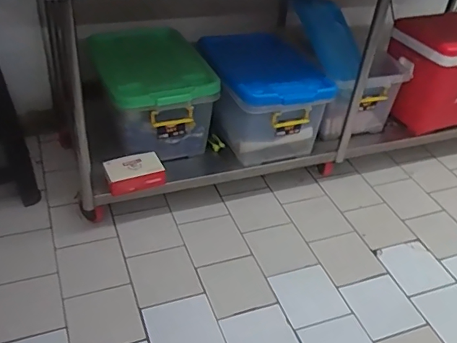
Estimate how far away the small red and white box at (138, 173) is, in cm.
159.8
